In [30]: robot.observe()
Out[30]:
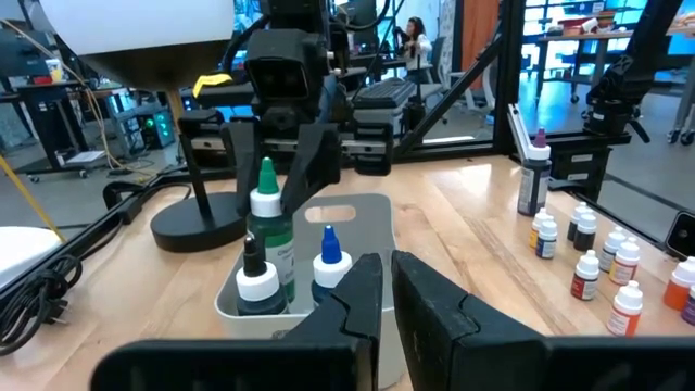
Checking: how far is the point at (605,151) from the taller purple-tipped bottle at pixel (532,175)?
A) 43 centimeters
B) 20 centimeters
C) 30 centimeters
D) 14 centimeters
A)
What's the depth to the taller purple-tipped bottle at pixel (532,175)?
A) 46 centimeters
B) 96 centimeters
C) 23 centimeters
A)
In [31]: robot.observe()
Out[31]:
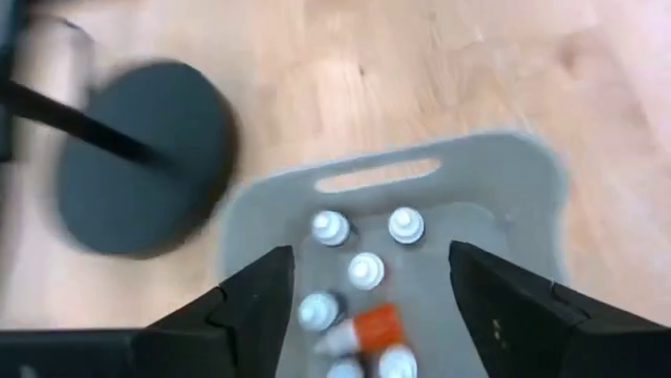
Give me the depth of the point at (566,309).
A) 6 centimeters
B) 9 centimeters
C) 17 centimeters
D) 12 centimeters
A)
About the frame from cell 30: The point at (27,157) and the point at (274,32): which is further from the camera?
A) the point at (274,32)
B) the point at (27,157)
B)
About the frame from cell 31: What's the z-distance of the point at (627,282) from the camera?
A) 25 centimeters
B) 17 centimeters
B)
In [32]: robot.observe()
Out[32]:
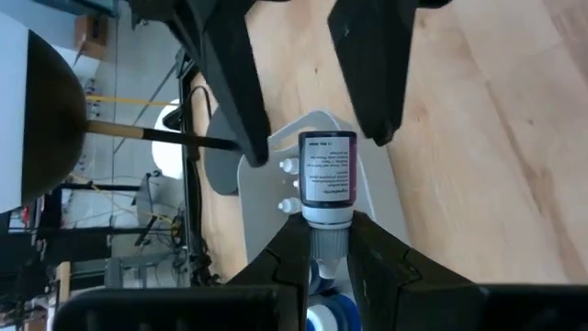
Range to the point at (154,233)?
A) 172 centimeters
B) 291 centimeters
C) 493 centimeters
B)
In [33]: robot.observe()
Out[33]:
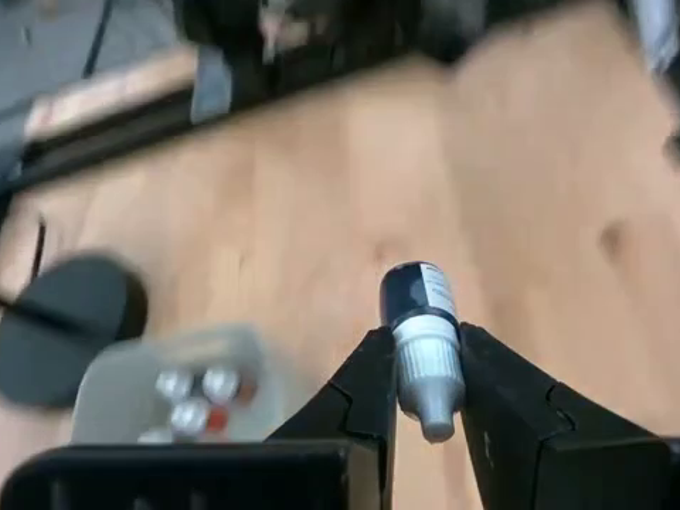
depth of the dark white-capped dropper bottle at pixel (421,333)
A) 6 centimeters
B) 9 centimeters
B)
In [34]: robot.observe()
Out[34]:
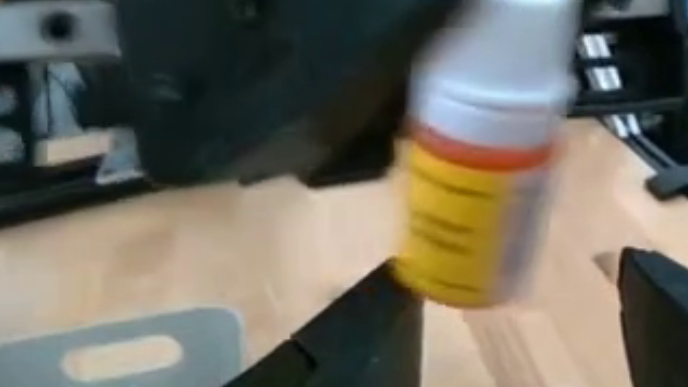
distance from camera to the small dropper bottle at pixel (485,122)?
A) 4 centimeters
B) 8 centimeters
B)
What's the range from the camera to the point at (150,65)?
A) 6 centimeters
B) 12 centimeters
B)
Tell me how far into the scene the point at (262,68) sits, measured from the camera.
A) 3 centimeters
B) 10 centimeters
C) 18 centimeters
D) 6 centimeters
B)
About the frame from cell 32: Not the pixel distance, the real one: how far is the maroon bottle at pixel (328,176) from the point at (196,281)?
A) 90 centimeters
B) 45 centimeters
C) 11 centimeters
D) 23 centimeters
B)
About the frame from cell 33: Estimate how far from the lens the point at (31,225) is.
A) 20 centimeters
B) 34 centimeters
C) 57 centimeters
C)
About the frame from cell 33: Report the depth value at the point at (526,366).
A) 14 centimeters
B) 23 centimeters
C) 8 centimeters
C)
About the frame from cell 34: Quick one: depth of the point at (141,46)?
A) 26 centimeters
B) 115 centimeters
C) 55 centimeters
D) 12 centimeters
D)
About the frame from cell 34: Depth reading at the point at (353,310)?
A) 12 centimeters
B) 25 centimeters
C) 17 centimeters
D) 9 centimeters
D)
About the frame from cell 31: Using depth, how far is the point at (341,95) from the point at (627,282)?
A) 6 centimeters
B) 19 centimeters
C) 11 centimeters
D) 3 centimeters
B)
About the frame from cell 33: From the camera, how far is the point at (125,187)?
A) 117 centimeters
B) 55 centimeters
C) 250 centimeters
B)
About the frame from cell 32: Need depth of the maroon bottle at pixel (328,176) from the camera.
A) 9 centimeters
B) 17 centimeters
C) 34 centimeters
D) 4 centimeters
A)
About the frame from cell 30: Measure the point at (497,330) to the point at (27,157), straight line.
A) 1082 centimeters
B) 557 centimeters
B)
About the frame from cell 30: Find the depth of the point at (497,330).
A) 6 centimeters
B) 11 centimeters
A)
